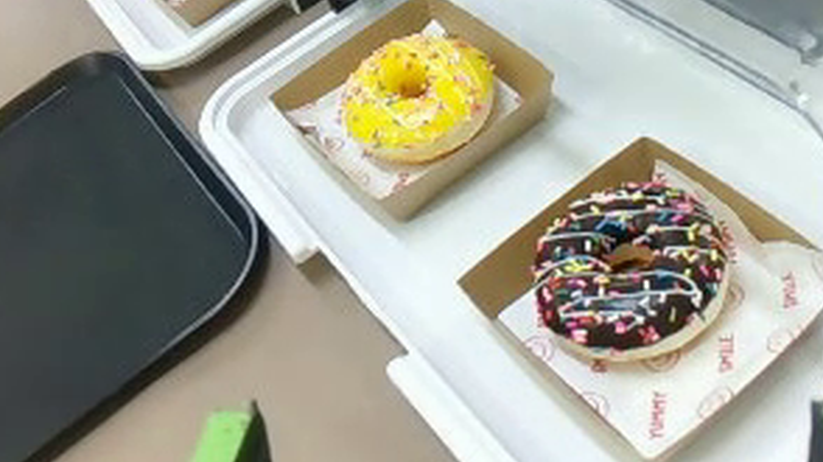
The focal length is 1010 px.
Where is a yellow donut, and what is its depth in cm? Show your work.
Location: (421, 93)
Endpoints: (345, 99), (494, 99)
Span in the image = 494 - 345 = 149 px
Physical span: about 9.1 cm
Distance = focal length * physical span / span in the image = 1010 * 9.1 / 149 = 61.7 cm
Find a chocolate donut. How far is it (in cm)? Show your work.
Location: (631, 267)
Endpoints: (536, 271), (726, 271)
Span in the image = 726 - 536 = 190 px
Physical span: about 8.8 cm
Distance = focal length * physical span / span in the image = 1010 * 8.8 / 190 = 46.8 cm
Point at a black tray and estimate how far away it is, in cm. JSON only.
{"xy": [71, 245], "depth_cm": 63.6}
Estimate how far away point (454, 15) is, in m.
0.64
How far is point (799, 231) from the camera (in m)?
0.46
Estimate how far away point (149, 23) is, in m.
0.78
